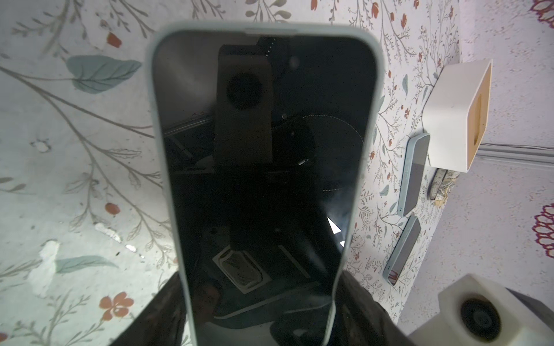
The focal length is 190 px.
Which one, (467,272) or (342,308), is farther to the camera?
(467,272)

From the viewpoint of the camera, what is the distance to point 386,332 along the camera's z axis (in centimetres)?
6.3

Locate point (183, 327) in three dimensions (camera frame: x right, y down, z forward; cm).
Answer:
(-3.5, 6.4, 8.4)

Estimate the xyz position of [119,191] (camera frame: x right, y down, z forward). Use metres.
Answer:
(-0.085, 0.011, 0.114)

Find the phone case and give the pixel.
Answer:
(157,120)

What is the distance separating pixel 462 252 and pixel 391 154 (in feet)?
1.913

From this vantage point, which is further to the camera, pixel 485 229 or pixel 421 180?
pixel 485 229

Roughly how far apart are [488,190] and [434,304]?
0.382 metres

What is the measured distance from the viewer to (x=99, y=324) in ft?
0.402

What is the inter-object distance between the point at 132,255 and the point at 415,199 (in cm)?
48.0

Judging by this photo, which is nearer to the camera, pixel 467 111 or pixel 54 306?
pixel 54 306

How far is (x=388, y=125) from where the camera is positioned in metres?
0.277

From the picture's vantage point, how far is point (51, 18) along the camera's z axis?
0.087 meters

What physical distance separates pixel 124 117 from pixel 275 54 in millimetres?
95

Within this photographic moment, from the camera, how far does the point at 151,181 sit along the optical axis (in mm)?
122

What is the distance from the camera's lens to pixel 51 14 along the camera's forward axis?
8.7 cm

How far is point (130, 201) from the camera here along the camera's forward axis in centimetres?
11.8

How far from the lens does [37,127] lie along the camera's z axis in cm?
9.1
